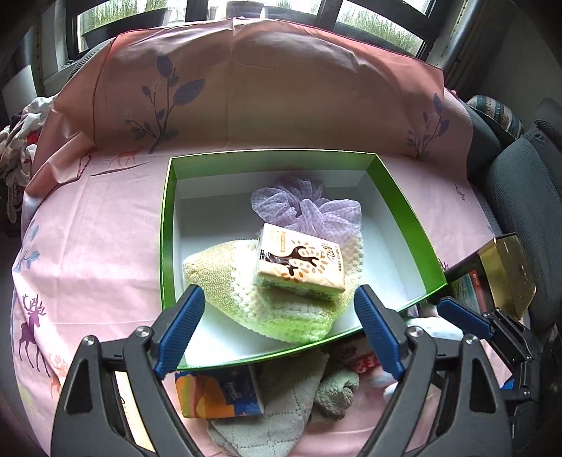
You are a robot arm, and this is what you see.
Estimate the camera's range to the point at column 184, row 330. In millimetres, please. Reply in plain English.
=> About 82 millimeters.
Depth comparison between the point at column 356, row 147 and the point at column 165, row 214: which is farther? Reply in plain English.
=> Probably the point at column 356, row 147.
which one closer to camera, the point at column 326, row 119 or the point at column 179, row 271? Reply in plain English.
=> I'd say the point at column 179, row 271.
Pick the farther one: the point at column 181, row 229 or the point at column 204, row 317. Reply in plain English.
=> The point at column 181, row 229, by depth.
